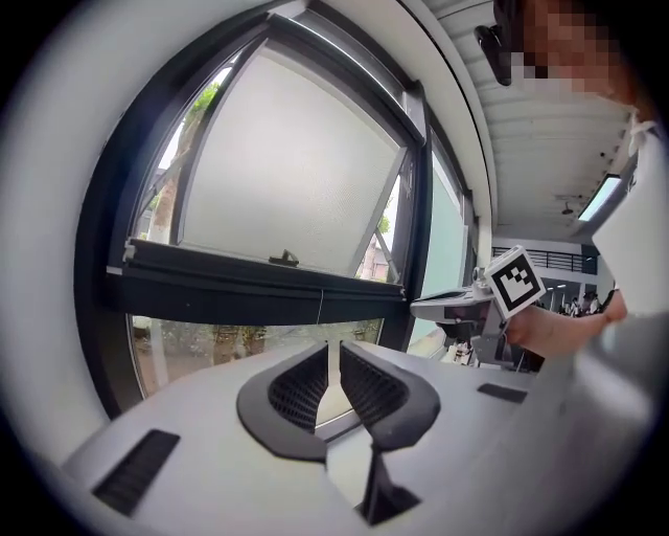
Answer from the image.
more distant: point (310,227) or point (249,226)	point (310,227)
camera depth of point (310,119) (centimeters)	45.3
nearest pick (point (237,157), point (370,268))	point (237,157)
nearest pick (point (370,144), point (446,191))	point (370,144)
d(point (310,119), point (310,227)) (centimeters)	42.4
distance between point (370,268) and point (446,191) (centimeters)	113.5
